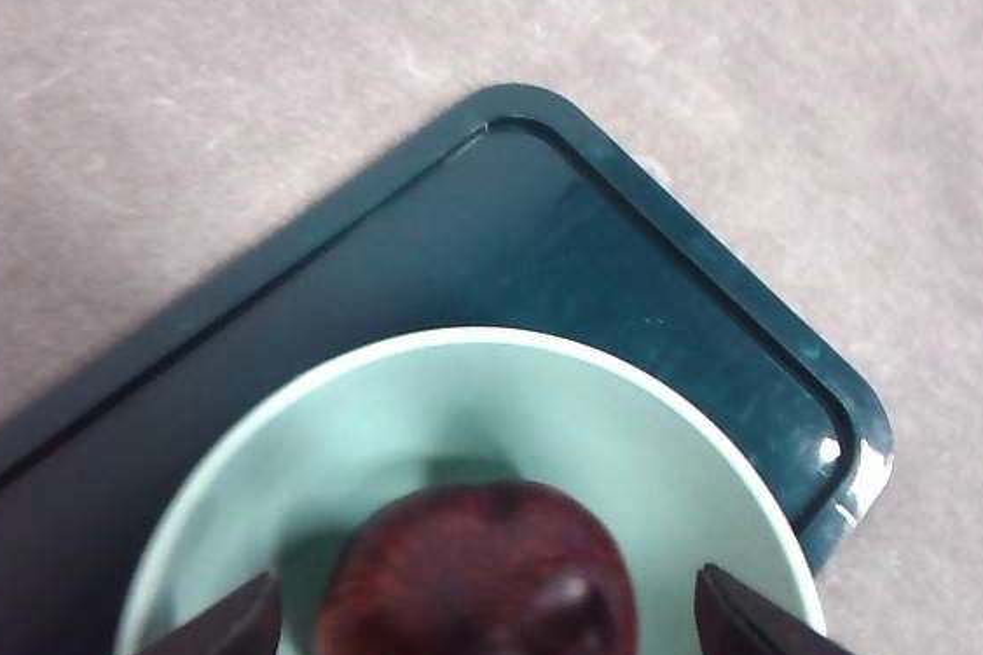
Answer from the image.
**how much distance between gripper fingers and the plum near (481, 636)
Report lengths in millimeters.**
13 mm

